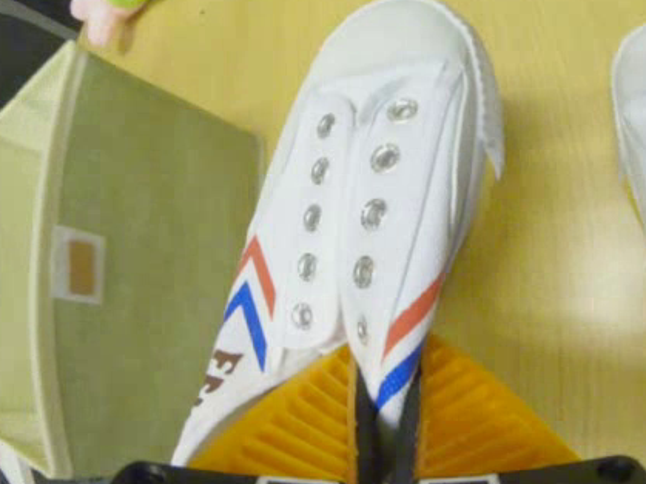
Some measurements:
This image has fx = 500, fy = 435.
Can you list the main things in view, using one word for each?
Shoes, box, table, gripper

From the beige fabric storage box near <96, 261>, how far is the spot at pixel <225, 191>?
approx. 11.8 cm

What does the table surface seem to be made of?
It seems to be made of light-colored wood or a wood-look laminate.

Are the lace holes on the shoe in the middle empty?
Yes, no laces in them.

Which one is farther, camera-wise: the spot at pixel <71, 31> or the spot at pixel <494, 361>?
the spot at pixel <71, 31>

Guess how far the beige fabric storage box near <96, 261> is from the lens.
approx. 24.5 cm

